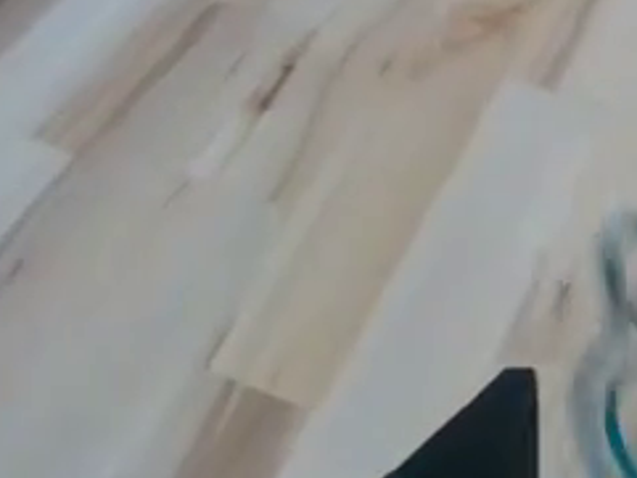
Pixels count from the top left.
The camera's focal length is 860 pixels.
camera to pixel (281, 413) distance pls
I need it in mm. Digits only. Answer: 262
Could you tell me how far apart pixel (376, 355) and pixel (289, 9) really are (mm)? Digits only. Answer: 167
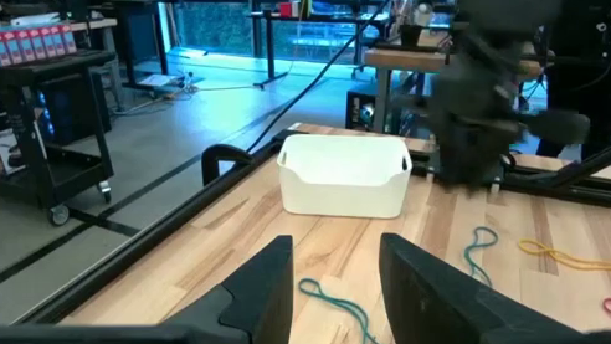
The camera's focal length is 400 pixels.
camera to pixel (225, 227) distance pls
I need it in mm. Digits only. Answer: 576
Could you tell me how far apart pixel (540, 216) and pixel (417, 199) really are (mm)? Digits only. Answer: 183
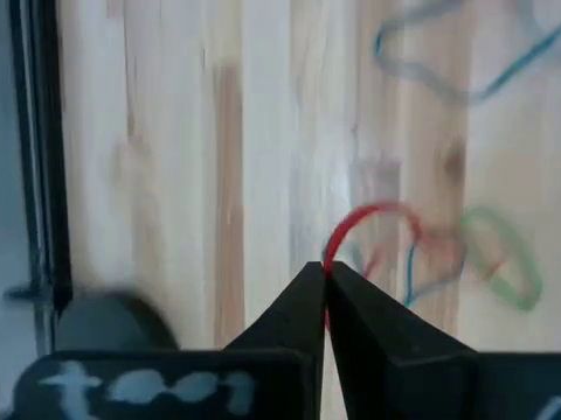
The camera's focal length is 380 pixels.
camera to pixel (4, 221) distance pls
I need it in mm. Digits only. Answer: 467
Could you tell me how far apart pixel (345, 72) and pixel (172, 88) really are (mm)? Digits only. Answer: 162
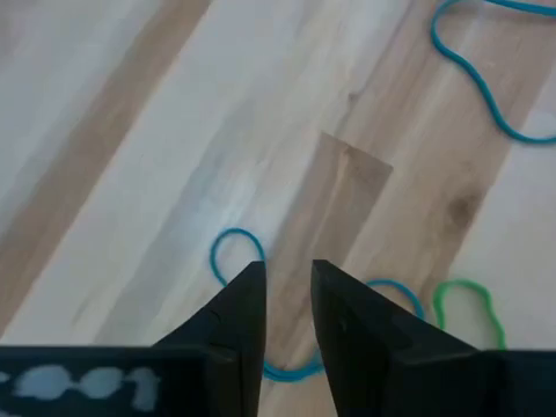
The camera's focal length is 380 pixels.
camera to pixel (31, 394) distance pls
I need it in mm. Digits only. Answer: 34
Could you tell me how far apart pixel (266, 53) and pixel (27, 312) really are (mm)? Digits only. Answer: 185
